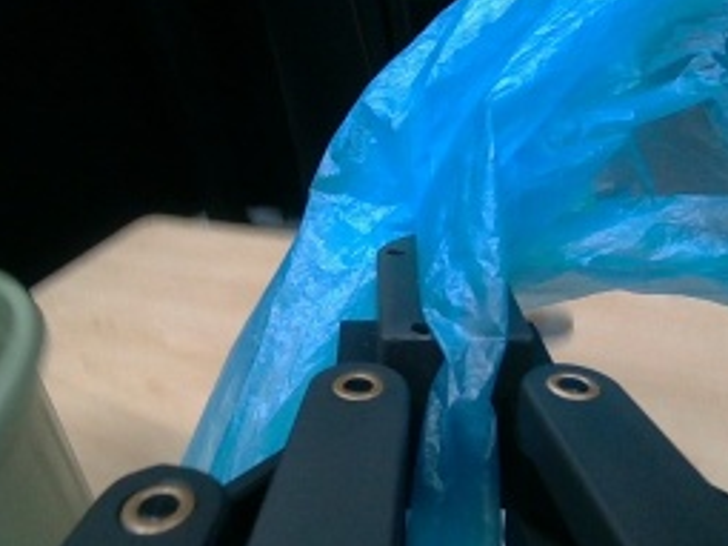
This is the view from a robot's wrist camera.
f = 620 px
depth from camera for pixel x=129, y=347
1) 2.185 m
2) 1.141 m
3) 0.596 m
3) 0.596 m
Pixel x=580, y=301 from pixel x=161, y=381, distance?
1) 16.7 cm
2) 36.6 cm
2) 36.6 cm
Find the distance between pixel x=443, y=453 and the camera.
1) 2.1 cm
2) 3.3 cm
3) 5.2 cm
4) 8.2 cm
4) 8.2 cm
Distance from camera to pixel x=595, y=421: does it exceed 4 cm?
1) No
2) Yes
2) Yes
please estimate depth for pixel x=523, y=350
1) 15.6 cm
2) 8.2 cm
2) 8.2 cm
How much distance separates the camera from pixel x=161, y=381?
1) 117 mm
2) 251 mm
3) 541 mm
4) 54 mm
3) 541 mm
